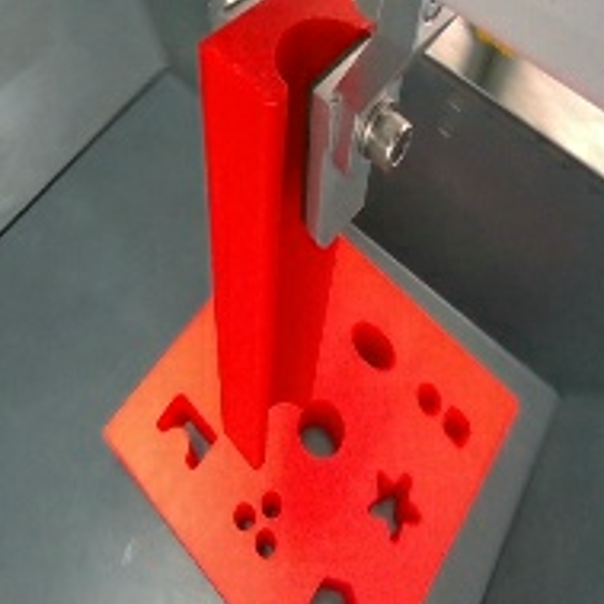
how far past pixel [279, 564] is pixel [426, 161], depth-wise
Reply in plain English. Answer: Pixel [426, 161] is farther by 9.4cm.
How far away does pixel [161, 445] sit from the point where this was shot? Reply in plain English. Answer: Roughly 37.0cm.
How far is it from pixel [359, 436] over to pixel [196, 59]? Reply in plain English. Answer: Straight line: 36.1cm.
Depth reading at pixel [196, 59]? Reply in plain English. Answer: 54.4cm, roughly.
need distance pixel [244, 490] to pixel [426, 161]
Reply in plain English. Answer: Around 25.9cm, point to point.
